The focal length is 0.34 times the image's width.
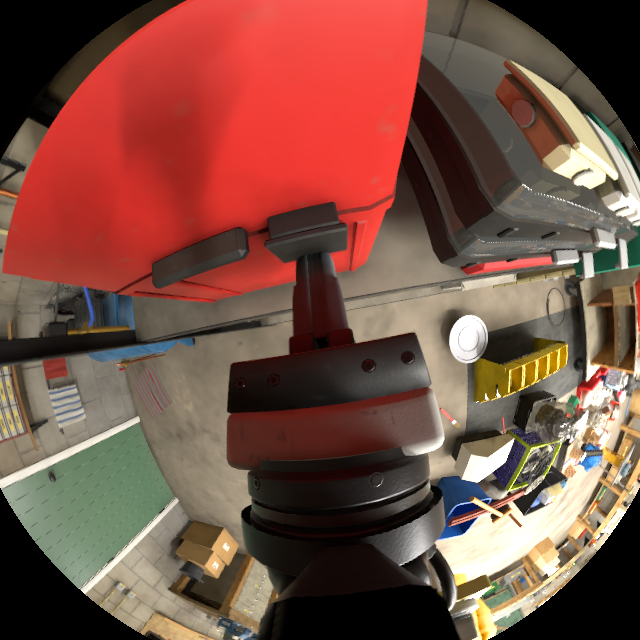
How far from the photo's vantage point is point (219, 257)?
9.9 centimetres

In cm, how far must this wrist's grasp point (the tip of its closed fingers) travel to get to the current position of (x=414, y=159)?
16.6

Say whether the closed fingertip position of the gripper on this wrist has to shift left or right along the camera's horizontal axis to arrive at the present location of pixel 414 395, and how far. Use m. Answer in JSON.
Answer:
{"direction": "right", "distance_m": 0.031}

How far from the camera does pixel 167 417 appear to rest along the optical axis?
124.5cm

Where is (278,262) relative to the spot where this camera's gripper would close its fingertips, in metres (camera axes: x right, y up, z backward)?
(-0.032, 0.015, -0.050)

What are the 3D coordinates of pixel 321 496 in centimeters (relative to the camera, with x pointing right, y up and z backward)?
(0.0, -3.9, -3.7)

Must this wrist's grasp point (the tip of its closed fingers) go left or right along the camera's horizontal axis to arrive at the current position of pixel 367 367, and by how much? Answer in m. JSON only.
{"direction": "right", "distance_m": 0.018}

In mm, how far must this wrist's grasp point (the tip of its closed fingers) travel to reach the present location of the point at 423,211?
154

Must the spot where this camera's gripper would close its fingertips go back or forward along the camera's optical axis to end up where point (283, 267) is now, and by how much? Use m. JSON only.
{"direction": "forward", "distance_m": 0.069}

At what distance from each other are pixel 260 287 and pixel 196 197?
20.1 centimetres

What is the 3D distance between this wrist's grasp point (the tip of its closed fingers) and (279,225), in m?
0.037

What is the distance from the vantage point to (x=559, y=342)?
0.699 metres

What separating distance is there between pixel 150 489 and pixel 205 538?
2.212 feet

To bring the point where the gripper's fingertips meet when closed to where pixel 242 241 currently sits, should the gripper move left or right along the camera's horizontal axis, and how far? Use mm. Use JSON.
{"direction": "left", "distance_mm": 36}

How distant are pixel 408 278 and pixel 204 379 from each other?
4.321 feet

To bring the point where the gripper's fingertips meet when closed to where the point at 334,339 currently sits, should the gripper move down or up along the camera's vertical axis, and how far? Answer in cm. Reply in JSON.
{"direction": "down", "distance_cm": 4.1}

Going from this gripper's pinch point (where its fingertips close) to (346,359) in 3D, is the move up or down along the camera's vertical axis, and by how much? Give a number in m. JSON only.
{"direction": "down", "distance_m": 0.046}

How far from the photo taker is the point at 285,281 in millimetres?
260

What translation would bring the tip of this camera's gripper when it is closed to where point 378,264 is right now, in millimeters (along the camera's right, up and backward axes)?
(76, 36, -133)

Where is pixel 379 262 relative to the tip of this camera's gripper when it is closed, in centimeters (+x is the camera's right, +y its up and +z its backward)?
(7.7, 3.9, -13.3)
